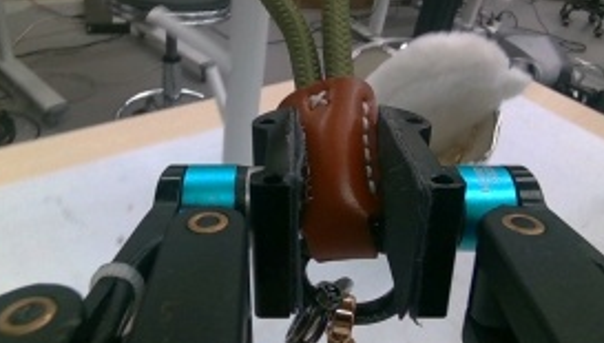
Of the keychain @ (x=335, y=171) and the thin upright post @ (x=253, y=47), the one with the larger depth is the thin upright post.
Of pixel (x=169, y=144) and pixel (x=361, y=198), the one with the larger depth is pixel (x=169, y=144).
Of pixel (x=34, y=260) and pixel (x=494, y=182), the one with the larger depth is pixel (x=34, y=260).
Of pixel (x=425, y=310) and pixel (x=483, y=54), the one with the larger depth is pixel (x=483, y=54).
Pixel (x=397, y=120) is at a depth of 10.5 centimetres.
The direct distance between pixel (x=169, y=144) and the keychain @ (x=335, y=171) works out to 34.1 centimetres.
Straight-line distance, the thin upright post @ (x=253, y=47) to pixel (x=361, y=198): 17.7 centimetres.
